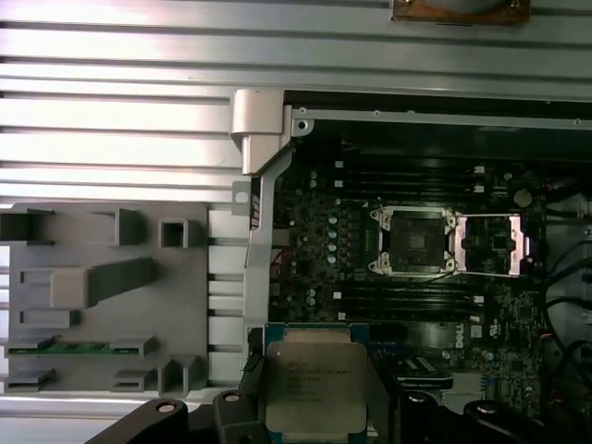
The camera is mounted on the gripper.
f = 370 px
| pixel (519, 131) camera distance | 26.3 centimeters |
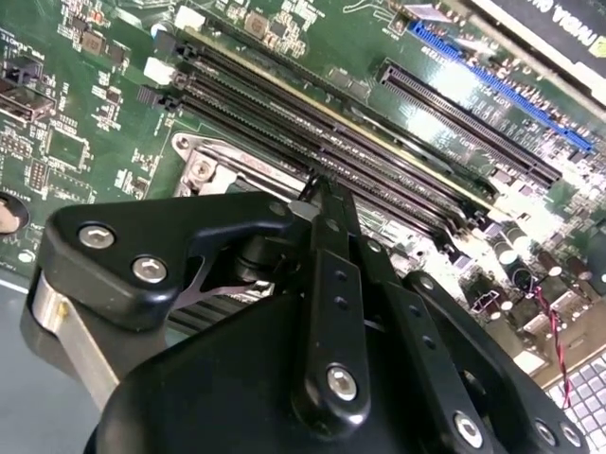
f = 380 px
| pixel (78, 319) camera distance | 7.1 centimeters |
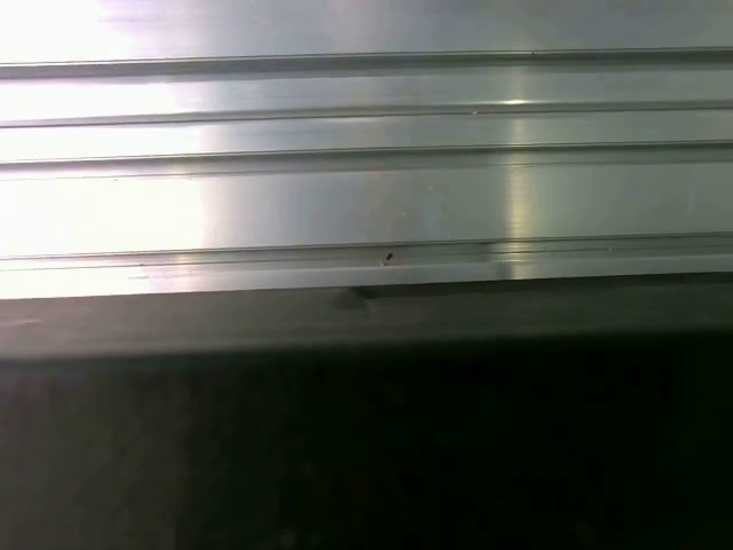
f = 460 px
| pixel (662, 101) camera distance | 19.2 centimeters |
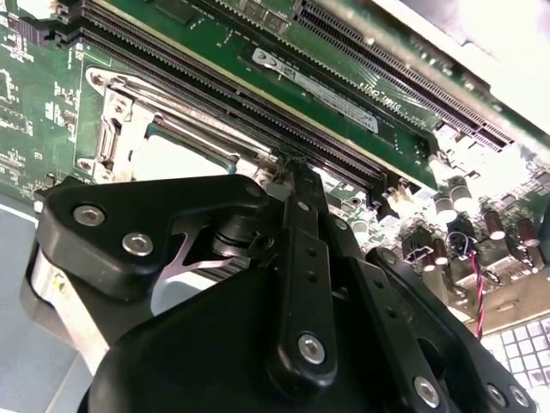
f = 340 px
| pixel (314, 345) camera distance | 6.6 centimeters |
